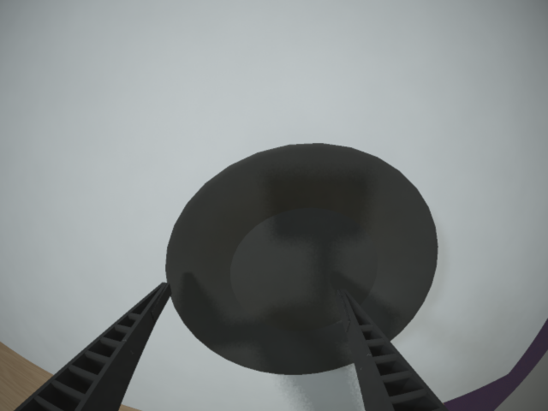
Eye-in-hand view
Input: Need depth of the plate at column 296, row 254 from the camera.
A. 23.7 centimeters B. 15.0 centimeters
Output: B
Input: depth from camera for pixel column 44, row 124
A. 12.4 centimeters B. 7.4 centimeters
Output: A
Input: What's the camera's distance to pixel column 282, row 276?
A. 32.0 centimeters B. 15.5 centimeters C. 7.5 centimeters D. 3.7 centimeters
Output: B
